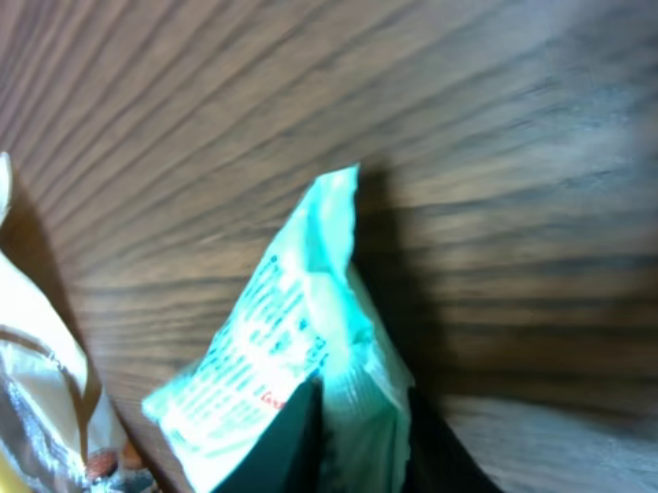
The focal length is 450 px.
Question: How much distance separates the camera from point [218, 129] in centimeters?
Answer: 11.9 cm

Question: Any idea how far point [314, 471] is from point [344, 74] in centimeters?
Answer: 7.7 cm

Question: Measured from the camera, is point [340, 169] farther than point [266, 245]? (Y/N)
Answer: N

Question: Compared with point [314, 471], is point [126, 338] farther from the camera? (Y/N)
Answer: Y

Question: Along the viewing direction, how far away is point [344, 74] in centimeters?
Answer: 9.1 cm

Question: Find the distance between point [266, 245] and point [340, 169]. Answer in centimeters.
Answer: 3.4 cm

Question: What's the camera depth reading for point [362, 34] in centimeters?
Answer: 8.6 cm

